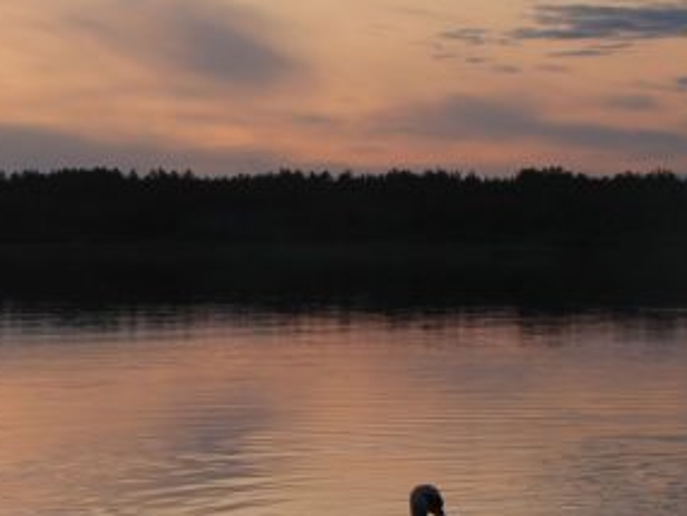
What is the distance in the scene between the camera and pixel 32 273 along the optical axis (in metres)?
71.7

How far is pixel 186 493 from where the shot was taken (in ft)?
61.2

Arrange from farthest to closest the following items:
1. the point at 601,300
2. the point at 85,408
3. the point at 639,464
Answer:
the point at 601,300 → the point at 85,408 → the point at 639,464

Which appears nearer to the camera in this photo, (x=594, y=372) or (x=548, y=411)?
(x=548, y=411)

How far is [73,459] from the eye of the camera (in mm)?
20712

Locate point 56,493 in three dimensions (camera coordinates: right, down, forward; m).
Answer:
(-2.60, 2.14, 18.48)

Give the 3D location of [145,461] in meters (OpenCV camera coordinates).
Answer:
(-1.99, 2.06, 20.63)

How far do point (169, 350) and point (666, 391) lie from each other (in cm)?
971

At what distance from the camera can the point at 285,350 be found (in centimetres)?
3517

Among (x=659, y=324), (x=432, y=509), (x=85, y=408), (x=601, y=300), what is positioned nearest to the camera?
(x=432, y=509)

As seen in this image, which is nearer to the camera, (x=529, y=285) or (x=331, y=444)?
(x=331, y=444)

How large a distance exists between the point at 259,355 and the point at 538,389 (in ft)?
22.4

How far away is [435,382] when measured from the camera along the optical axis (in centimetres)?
2944

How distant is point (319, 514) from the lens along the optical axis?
17673 millimetres

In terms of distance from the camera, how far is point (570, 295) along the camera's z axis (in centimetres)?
5699

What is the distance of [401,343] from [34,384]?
9.90m

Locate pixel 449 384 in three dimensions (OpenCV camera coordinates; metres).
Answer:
(1.48, 1.78, 29.11)

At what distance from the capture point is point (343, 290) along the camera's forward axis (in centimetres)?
6012

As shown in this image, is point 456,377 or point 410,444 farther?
point 456,377

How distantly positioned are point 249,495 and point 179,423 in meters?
5.59

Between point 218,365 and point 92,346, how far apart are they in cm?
425

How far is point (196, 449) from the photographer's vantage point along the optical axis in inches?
849

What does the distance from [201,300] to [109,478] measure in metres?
34.2
